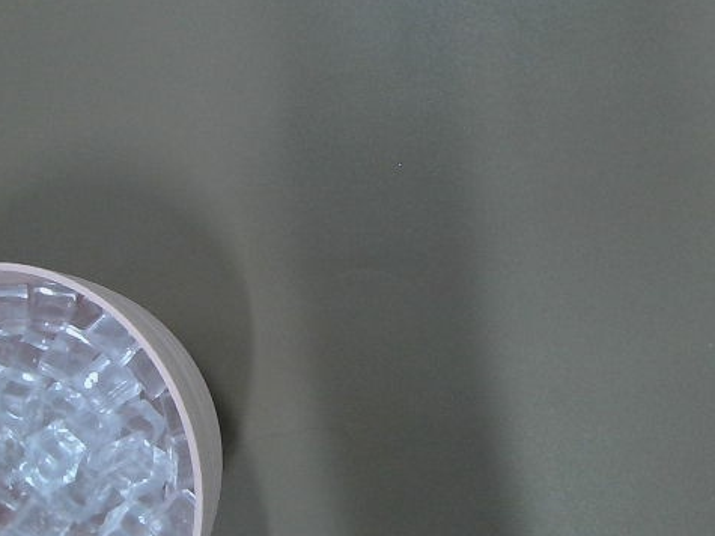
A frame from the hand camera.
Question: What's the distance to the surface at (354, 410) from the camera position? In inches, please.
Answer: 14.8 inches

Question: What's the distance to the surface at (568, 450) from the camera position? In inches, please.
Answer: 13.9 inches

Question: What's the distance to the surface at (282, 18) from the camera position? In inches, please.
Answer: 14.7 inches

Question: What's the distance to the surface at (369, 348) from the camera position? In inches, please.
Answer: 14.7 inches

Question: What's the distance to the surface at (270, 464) from the camera position? In inches, please.
Answer: 15.3 inches

Question: What's the distance to the surface at (312, 86) from the camera position? In inches, please.
Answer: 14.7 inches

Question: Tell me the distance between the camera and the surface at (300, 488). In inches, please.
Answer: 15.1 inches

Question: Distance between the surface at (300, 488) and the surface at (312, 86) please
In inches, please.
Answer: 8.6 inches

